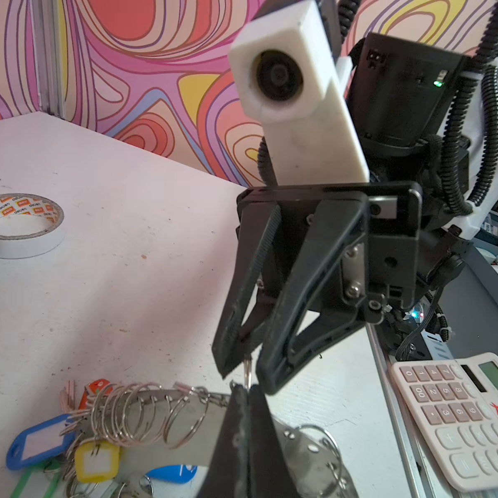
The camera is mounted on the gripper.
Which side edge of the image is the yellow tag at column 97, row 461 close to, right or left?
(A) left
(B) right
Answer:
A
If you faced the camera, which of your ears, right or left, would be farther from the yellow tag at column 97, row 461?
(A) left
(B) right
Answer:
A
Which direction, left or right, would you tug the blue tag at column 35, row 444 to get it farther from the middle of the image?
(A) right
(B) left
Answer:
B
